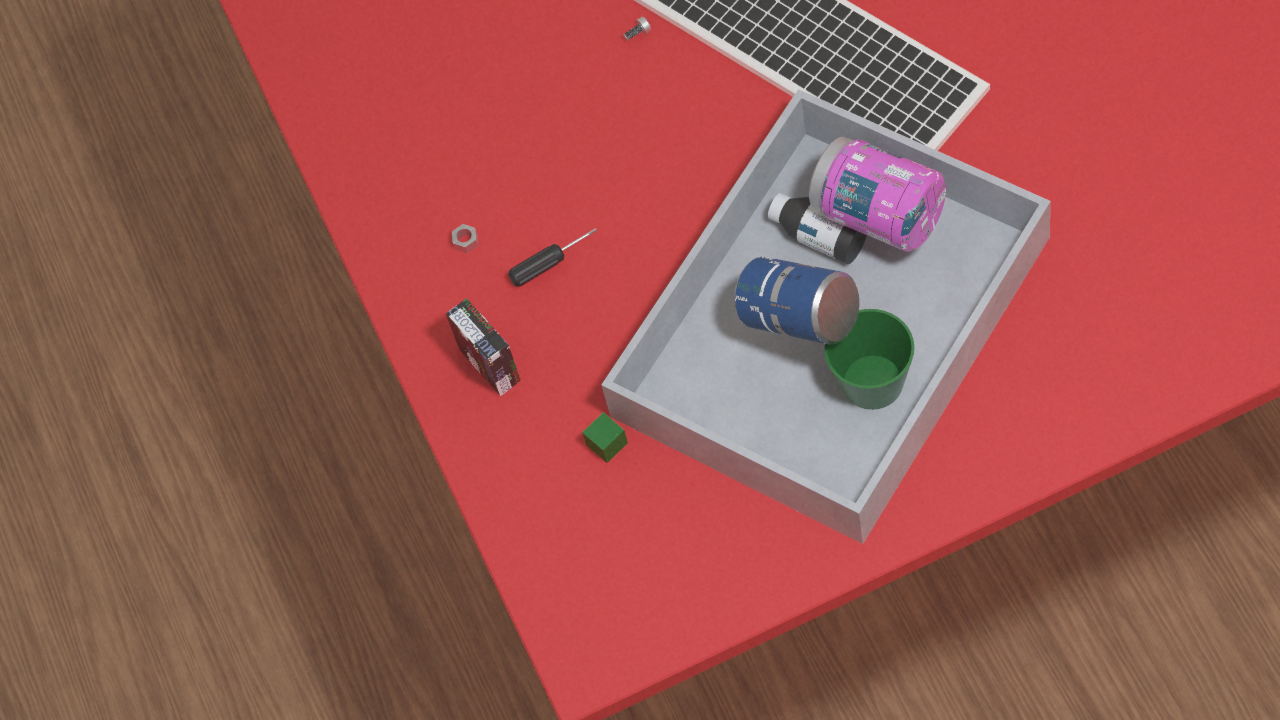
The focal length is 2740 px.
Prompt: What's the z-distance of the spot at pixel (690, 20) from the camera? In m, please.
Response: 3.05 m

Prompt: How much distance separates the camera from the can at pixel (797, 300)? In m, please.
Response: 2.72 m

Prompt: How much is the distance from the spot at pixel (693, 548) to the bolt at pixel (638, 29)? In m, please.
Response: 0.63 m

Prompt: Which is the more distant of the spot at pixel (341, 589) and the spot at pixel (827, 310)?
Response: the spot at pixel (341, 589)

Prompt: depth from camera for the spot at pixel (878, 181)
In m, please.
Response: 2.78 m

